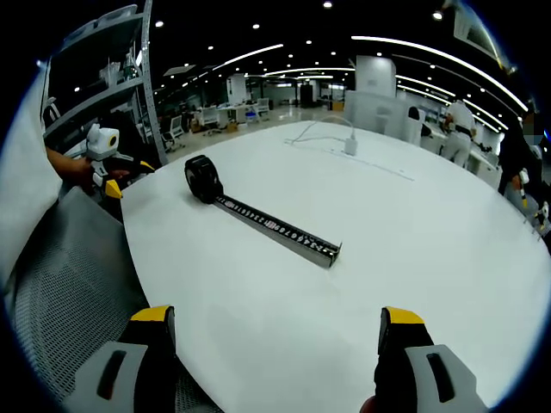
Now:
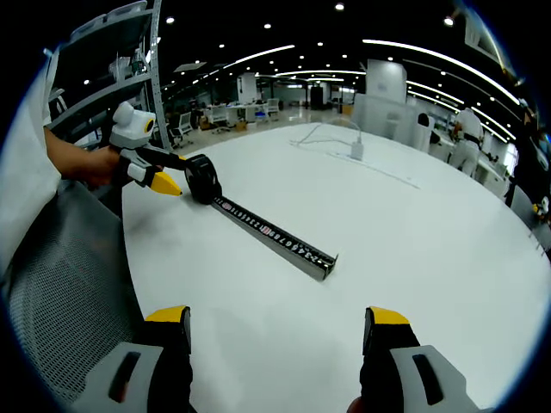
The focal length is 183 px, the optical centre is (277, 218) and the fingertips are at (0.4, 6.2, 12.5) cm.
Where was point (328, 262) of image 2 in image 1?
[333, 250]
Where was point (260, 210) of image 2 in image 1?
[262, 206]
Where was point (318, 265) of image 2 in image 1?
[324, 254]
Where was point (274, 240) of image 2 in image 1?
[279, 233]
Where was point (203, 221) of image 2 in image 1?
[206, 219]
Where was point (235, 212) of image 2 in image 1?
[238, 209]
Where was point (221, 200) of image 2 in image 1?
[224, 199]
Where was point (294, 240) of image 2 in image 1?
[299, 232]
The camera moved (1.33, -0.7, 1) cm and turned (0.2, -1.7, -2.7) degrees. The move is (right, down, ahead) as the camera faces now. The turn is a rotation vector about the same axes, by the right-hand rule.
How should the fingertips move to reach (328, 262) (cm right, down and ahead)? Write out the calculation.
Match in image 1: (333, 250)
Lens distortion: small
With the camera's turn undone = (333, 250) rotated by (-0.2, 1.7, 2.7) degrees = (337, 254)
Shift in x = 337 - 328 = 9 px, too small to triangulate
Depth by eye ≈ 19.3 cm
Right of the camera ≈ 5.6 cm
Down from the camera ≈ 4.8 cm
Offset = (right, down, depth) - fingertips = (5.6, 4.8, 19.3) - (0.4, 6.2, 12.5) = (5.2, -1.4, 6.8) cm
Is that point where the fingertips would close? no
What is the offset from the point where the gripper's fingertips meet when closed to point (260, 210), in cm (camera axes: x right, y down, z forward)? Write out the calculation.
Match in image 1: (262, 206)
Lens distortion: small
With the camera's turn undone = (262, 206) rotated by (-0.2, 1.7, 2.7) degrees = (268, 206)
Shift in x = 268 - 260 = 8 px, too small to triangulate
Depth by eye ≈ 29.2 cm
Right of the camera = (x - centre x) × depth / focal length = (260 - 277) × 29.2 / 183 = -2.7 cm
Down from the camera = (y - centre y) × depth / focal length = (210 - 218) × 29.2 / 183 = -1.3 cm
Offset = (right, down, depth) - fingertips = (-2.7, -1.3, 29.2) - (0.4, 6.2, 12.5) = (-3.1, -7.5, 16.7) cm
Is that point where the fingertips would close? no
